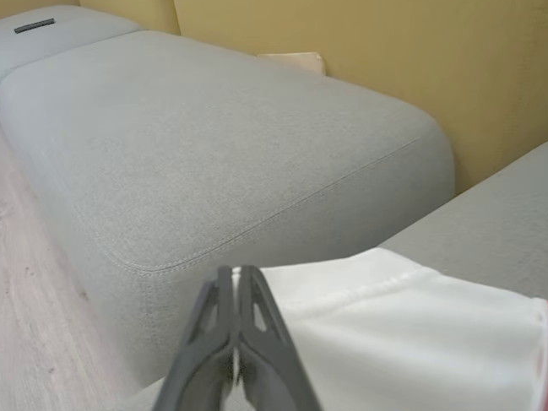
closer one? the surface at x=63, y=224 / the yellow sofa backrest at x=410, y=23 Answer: Between the yellow sofa backrest at x=410, y=23 and the surface at x=63, y=224, the nearer to the camera turns out to be the surface at x=63, y=224.
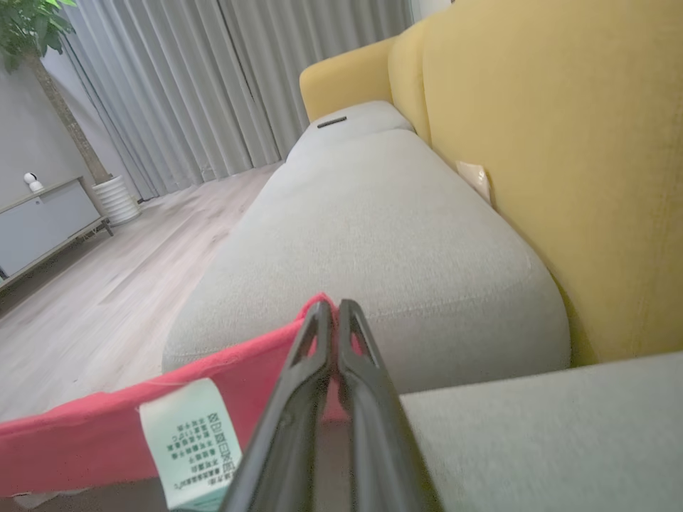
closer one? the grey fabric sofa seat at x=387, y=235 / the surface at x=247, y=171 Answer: Between the surface at x=247, y=171 and the grey fabric sofa seat at x=387, y=235, the nearer to the camera turns out to be the grey fabric sofa seat at x=387, y=235.
